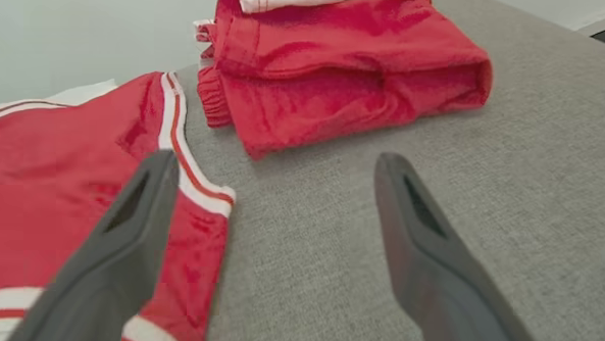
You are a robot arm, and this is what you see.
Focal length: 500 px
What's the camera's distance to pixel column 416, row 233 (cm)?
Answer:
9.2 centimetres.
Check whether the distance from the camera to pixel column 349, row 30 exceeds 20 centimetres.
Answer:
Yes.
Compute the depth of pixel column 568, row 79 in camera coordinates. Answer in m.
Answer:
0.272 metres or so.
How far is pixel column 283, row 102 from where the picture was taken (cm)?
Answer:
26.1 centimetres.
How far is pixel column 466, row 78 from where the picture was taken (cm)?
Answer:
Maybe 26.8 centimetres.
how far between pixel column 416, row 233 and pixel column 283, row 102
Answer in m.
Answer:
~0.178 metres
